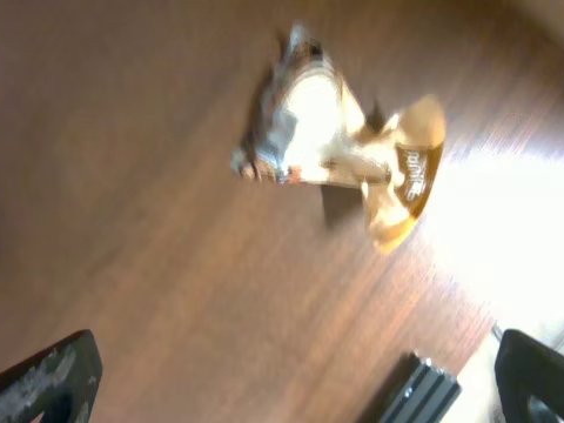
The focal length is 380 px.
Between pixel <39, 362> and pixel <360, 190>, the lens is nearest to pixel <39, 362>.
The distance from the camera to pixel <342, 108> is 346 mm.
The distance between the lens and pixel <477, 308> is 409 mm.
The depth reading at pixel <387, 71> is 375 mm.
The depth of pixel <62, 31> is 360 mm.
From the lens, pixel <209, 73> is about 369 mm away.
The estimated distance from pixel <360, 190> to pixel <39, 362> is 339 mm.
